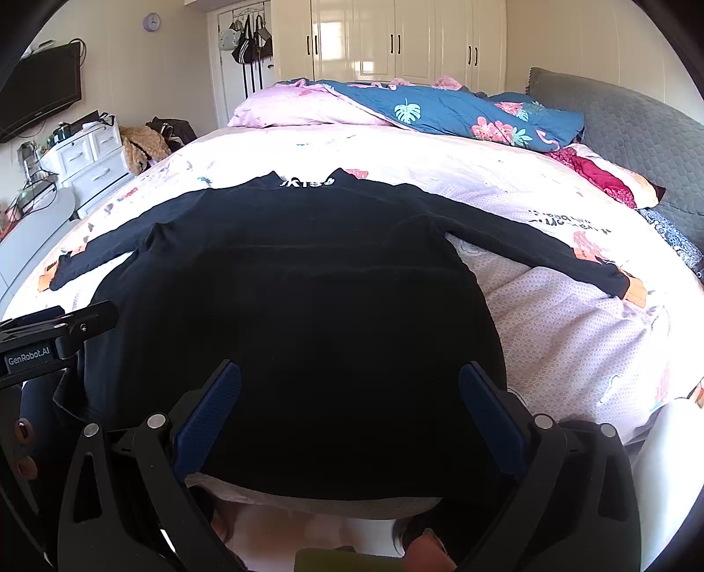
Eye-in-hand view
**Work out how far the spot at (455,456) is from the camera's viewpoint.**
Approximately 12.8 cm

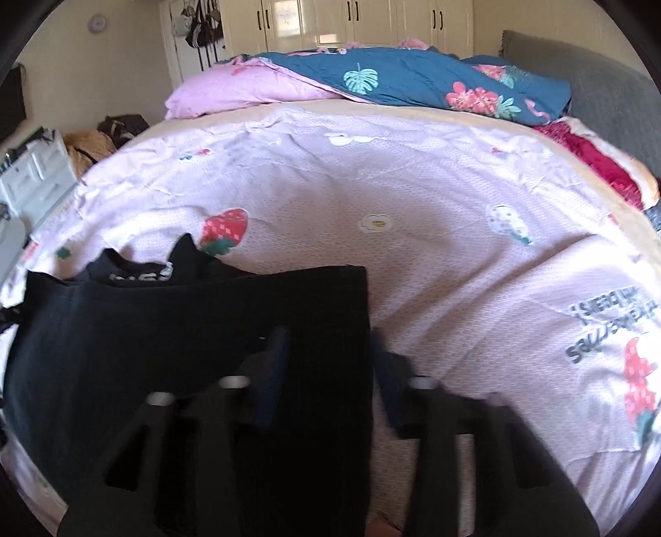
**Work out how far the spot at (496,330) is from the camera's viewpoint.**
Approximately 14.0 cm

